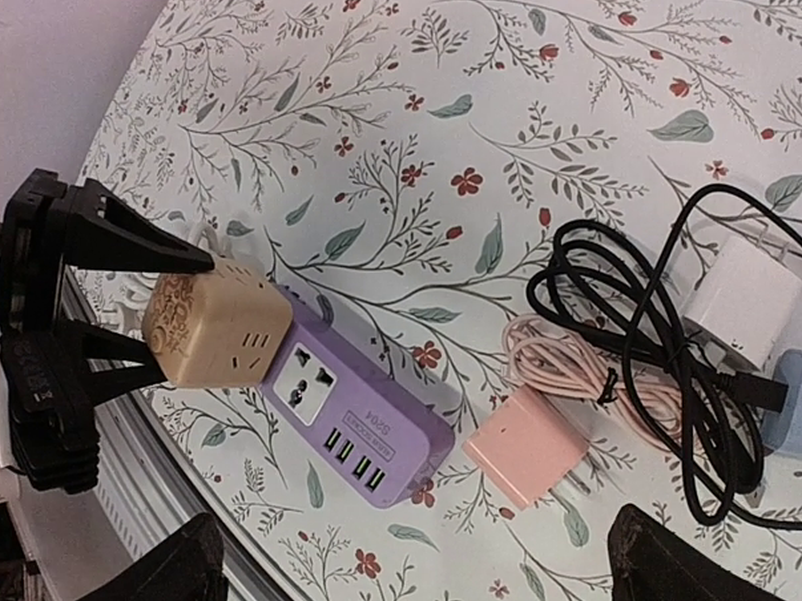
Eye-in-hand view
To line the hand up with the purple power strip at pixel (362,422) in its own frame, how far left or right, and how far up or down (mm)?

24 left / 55 down

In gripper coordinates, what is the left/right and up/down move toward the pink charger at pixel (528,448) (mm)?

50 right / 45 down

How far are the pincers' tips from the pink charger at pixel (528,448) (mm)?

103

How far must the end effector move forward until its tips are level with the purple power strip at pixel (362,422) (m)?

0.111

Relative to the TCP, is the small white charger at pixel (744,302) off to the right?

Yes.

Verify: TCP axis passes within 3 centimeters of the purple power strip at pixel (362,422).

No.

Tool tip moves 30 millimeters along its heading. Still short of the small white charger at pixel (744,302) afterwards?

Yes.

